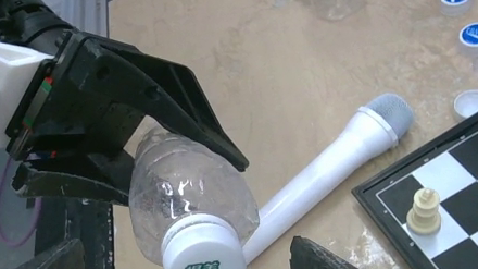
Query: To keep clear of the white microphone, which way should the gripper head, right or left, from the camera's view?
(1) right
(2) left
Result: 2
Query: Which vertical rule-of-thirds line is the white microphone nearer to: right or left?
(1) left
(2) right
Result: 2
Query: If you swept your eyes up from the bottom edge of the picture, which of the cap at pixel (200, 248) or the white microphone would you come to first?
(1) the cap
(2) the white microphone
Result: 1
